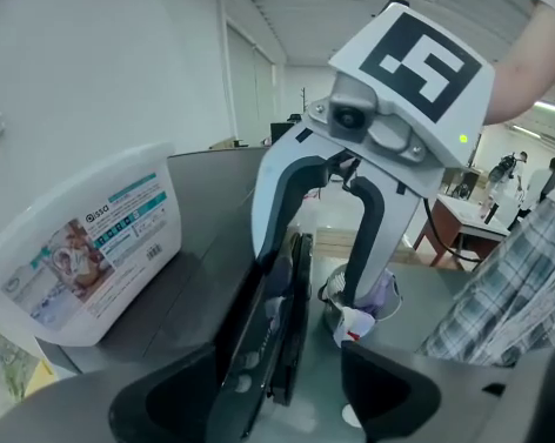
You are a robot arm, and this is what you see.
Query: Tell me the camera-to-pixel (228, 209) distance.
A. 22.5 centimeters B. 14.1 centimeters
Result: A
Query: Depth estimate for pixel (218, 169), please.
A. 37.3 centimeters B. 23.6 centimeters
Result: A
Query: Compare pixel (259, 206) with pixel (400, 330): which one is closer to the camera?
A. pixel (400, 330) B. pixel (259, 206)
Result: B
